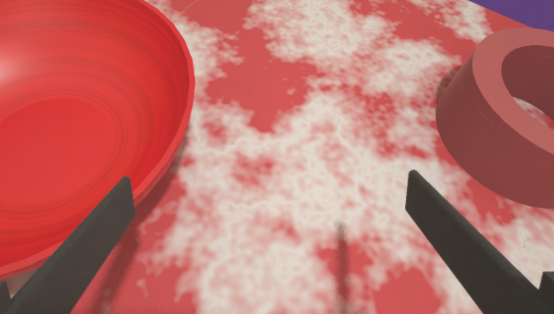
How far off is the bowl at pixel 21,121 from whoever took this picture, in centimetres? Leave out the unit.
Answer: 21.9
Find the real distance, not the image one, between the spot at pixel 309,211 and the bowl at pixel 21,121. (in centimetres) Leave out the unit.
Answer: 18.7
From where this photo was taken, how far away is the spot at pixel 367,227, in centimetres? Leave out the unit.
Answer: 21.3
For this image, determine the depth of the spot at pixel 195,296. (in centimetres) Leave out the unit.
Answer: 18.4
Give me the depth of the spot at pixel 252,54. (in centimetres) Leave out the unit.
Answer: 27.5
